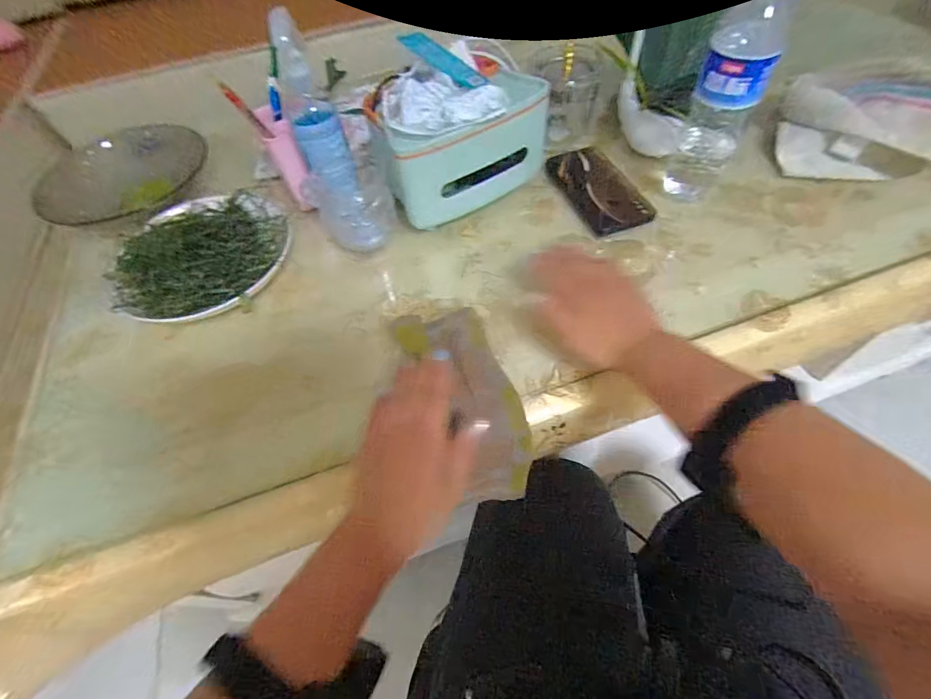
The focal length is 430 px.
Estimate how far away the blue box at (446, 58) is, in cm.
46.6
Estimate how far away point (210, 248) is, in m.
0.47
